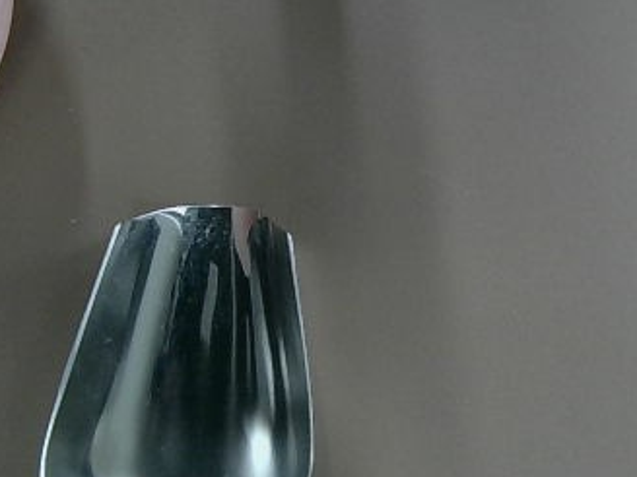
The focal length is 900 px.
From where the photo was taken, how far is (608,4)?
1.161 feet

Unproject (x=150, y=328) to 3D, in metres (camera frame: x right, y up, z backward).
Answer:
(-0.062, -0.034, -0.344)

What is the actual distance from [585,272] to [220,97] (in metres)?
0.16

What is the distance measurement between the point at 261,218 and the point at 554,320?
12.2cm

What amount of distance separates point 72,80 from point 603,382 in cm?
24.8

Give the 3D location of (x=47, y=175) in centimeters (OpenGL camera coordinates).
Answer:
(-11.1, 2.6, -38.1)

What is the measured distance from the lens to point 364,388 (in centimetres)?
35.6

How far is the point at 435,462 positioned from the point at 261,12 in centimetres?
19.6

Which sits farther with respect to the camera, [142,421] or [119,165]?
[119,165]

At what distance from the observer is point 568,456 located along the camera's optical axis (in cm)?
34.3

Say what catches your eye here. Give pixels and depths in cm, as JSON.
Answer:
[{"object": "steel scoop", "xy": [179, 413], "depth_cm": 33.7}]

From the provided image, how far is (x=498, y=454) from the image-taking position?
0.35 m

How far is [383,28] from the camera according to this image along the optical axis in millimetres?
366

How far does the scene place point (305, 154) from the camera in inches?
14.43

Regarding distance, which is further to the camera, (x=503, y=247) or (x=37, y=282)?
(x=37, y=282)

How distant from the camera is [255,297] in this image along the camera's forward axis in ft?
1.14

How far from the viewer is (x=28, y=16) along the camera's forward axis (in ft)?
1.27
